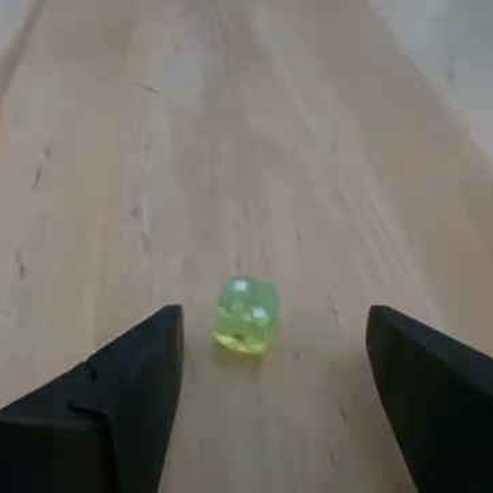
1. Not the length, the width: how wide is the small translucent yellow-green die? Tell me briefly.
Just about 1.4 centimeters.
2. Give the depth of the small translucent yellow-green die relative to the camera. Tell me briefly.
10.4 centimeters.
